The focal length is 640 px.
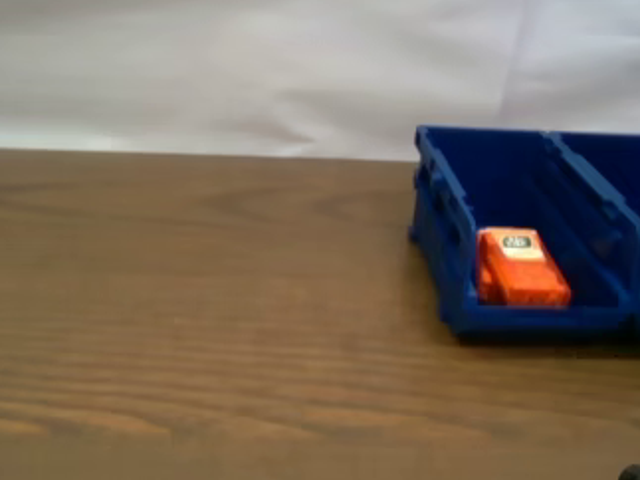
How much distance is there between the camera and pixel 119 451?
30.0 cm

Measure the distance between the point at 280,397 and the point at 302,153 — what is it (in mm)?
311

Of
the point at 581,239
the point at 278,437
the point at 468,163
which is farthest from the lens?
the point at 468,163

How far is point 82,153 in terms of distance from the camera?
1.942 feet

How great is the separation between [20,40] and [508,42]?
1.370 feet

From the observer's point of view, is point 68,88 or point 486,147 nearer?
point 486,147

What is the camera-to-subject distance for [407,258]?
0.47 metres

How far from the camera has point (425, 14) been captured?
54.7 centimetres

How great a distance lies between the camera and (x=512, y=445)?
32.3 cm

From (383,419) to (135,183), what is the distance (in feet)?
1.06

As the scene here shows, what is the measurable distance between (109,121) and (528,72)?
37.5 cm

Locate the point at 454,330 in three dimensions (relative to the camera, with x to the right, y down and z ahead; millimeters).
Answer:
(80, 54, 383)

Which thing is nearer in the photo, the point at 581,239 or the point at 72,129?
the point at 581,239

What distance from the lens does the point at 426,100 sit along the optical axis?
22.99 inches

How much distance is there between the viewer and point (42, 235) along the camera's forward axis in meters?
0.47

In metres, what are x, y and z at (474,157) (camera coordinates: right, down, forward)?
(0.114, -0.060, 0.484)

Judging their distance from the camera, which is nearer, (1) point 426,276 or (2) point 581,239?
(2) point 581,239

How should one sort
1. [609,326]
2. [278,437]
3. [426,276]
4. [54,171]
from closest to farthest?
[278,437] → [609,326] → [426,276] → [54,171]

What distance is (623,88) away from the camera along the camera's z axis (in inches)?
23.26

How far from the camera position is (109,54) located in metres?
0.55

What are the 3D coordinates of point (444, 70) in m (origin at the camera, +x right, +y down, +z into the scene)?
(0.108, -0.147, 0.571)

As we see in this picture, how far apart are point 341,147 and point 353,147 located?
0.01m

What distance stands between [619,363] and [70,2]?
493 mm
